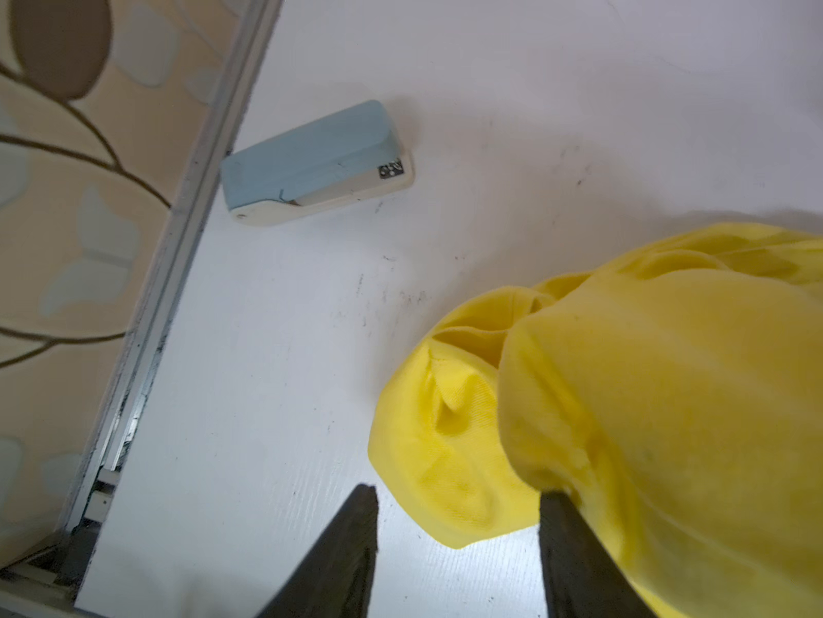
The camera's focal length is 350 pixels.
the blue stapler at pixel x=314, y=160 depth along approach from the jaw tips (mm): 208
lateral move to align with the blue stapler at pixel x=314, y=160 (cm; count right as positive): -10.6
